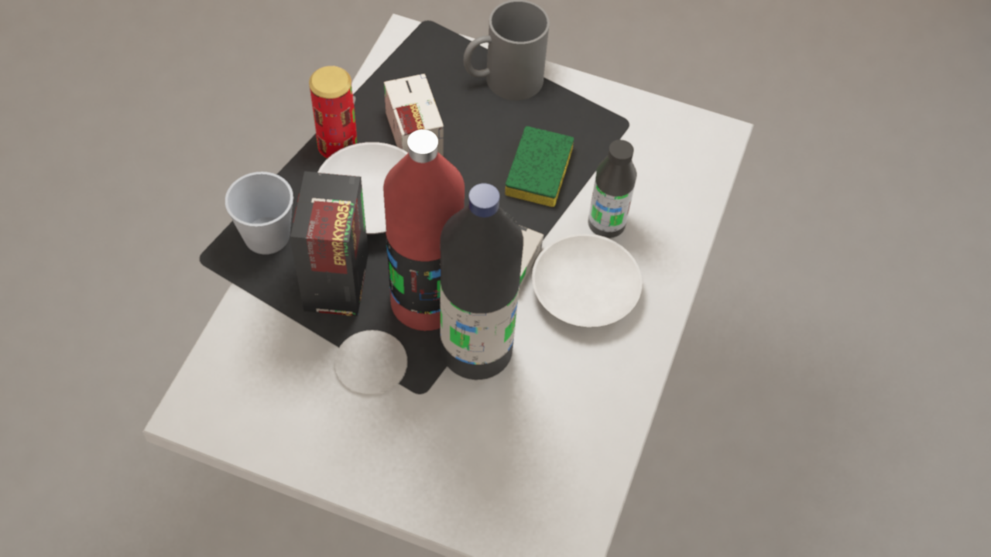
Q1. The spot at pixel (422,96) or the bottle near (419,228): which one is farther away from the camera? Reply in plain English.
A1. The spot at pixel (422,96) is further.

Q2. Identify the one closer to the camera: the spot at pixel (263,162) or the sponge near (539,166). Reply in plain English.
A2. The sponge near (539,166), it seems.

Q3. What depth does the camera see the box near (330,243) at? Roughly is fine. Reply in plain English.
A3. 1.3 metres or so.

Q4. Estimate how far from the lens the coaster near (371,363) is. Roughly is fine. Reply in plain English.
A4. 1.4 metres.

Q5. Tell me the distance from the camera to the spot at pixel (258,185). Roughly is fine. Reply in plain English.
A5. I'd estimate 1.5 metres.

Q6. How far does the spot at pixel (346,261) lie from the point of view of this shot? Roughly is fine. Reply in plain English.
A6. 1.4 metres from the camera.

